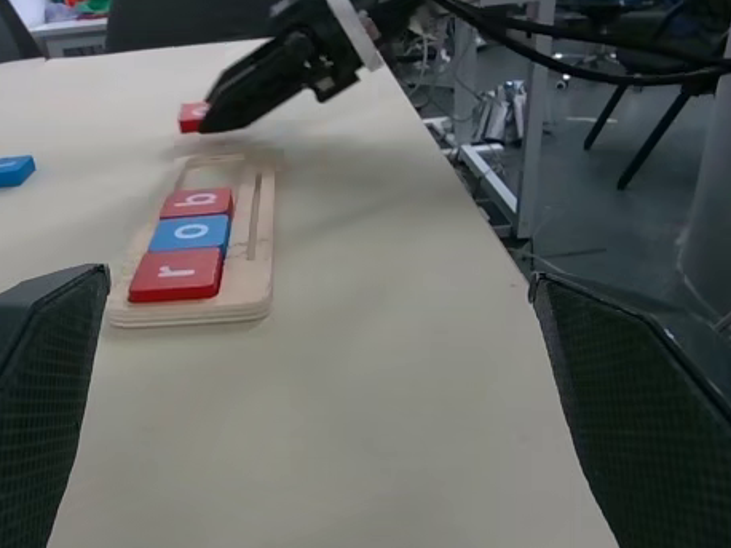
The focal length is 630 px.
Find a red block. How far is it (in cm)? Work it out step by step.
Pixel: (182, 275)
Endpoints: (133, 279), (220, 272)
Span in the image = √((220 - 133)² + (279 - 272)²) = 87 px
Actual span ≈ 3.4 cm
Distance from the camera = focal length · actual span / span in the image = 630 · 3.4 / 87 = 24.6 cm
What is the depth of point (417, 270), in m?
0.254
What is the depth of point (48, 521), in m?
0.078
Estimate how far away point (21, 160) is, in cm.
39.9
